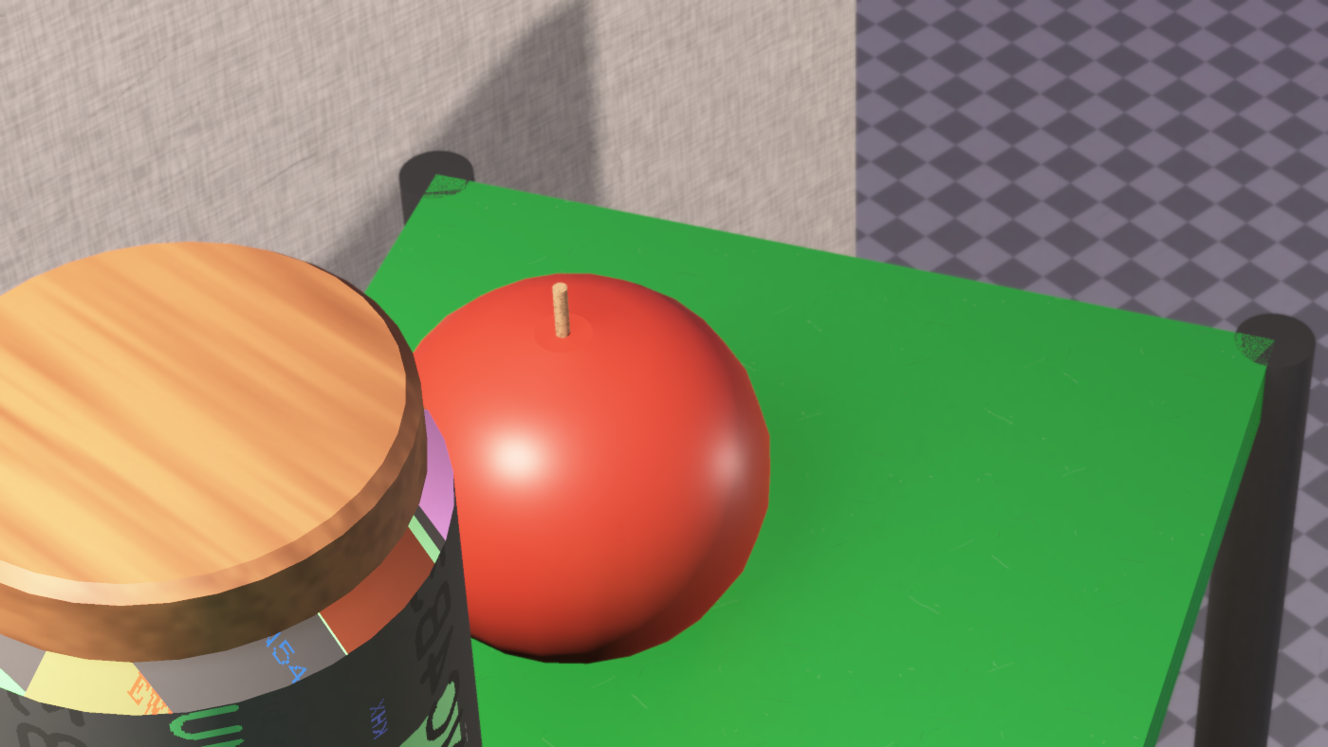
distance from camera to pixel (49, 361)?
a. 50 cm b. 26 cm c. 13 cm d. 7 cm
a

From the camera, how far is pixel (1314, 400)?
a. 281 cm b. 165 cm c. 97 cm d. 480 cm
a

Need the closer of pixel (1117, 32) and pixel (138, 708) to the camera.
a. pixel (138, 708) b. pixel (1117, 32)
a

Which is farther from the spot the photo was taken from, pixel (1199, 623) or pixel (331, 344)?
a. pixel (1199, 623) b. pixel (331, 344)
a

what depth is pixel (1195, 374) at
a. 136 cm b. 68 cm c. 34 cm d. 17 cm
b

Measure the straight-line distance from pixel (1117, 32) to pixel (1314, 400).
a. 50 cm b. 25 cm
a

